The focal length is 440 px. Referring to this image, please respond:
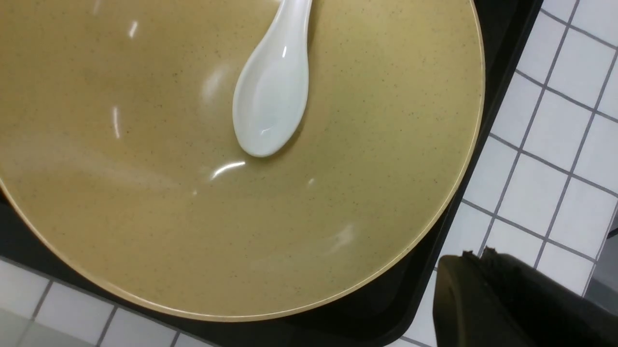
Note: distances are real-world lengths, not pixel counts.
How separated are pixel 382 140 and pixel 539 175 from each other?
13.7cm

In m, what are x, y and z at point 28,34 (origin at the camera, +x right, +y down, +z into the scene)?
(-0.128, -0.065, 0.198)

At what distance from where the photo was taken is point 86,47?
220 millimetres

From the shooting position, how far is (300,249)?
0.698 ft

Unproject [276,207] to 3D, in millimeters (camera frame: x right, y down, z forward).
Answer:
(-19, 16, 239)

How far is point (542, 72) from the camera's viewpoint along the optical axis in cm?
29.5

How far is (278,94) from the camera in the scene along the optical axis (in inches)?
9.62

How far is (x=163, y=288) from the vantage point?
186mm

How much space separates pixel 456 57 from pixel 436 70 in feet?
0.035

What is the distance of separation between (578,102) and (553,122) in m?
0.024

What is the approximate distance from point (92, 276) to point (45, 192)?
0.144 ft

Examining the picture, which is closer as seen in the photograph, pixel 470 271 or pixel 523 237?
pixel 470 271

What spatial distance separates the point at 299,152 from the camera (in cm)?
25.4

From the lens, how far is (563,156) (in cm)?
29.6

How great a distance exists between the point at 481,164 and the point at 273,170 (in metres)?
0.139

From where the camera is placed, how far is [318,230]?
22.0 centimetres

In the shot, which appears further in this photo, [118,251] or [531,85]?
[531,85]

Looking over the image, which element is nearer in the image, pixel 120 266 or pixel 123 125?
pixel 120 266

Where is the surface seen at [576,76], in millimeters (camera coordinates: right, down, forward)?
(181, -70, 298)

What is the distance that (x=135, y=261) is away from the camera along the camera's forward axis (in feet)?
0.632

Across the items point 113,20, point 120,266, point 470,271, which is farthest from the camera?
point 113,20

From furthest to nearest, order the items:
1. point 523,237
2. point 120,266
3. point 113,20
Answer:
1. point 523,237
2. point 113,20
3. point 120,266

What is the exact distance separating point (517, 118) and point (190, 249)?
0.740 ft
